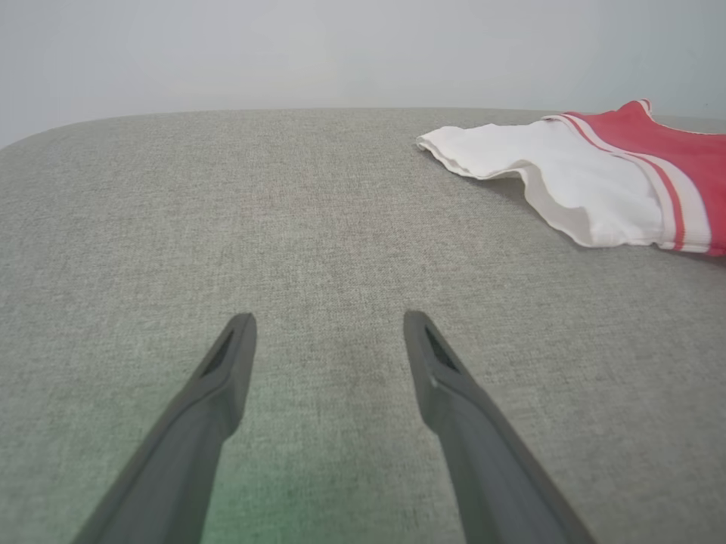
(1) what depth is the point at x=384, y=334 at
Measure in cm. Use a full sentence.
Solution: Relative to the camera, the point at x=384, y=334 sits at a depth of 14.5 cm.
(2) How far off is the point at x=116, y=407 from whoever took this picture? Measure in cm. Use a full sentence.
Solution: The point at x=116, y=407 lies at roughly 12.1 cm from the camera.
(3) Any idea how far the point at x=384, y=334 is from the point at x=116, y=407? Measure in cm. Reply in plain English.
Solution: Straight-line distance, the point at x=384, y=334 to the point at x=116, y=407: 10.1 cm.
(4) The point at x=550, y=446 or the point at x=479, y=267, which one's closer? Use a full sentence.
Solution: Measured from the camera, the closer of the point at x=479, y=267 and the point at x=550, y=446 is the point at x=550, y=446.
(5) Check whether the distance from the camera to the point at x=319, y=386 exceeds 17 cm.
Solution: No
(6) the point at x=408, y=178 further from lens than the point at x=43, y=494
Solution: Yes
